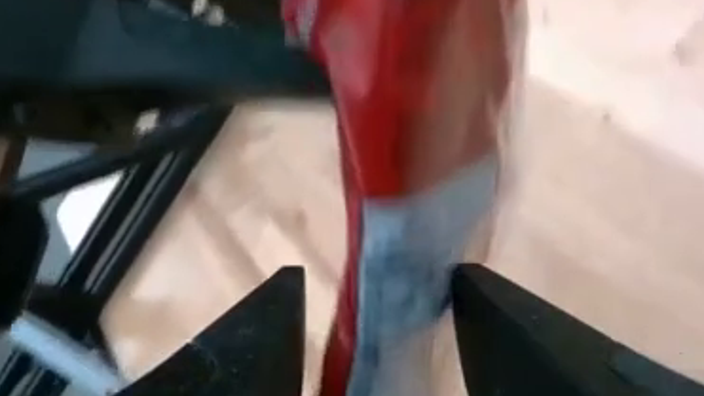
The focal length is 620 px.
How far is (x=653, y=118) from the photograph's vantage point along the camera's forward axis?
0.34 metres

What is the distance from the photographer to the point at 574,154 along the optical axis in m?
0.36

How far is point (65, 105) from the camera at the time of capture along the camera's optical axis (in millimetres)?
113

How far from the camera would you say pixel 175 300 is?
0.55 metres

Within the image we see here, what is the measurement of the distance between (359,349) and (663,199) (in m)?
0.28

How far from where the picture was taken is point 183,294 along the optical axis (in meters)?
0.55

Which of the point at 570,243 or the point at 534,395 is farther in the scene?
the point at 570,243

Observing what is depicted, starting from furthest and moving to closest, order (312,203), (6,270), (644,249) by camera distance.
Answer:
(312,203), (644,249), (6,270)

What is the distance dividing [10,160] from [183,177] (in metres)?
0.46

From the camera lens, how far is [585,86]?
36.8 cm

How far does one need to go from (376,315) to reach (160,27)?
0.06m

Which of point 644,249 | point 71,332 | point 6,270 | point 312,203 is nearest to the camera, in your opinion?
point 6,270

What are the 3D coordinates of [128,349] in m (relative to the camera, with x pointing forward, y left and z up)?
(0.576, 0.213, -0.144)

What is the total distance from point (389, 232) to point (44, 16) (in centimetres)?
7.4

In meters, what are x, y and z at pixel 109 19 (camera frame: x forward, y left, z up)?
(0.108, 0.044, 0.032)

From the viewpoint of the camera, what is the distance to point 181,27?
107 millimetres

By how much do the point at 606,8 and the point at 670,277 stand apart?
0.534 feet

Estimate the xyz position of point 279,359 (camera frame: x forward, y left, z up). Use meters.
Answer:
(0.075, 0.009, -0.020)

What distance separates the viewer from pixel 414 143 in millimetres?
84

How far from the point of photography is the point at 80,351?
56.8 cm

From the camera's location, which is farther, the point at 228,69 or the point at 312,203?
the point at 312,203

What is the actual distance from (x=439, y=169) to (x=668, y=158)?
0.934 feet

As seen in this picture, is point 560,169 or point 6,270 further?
point 560,169
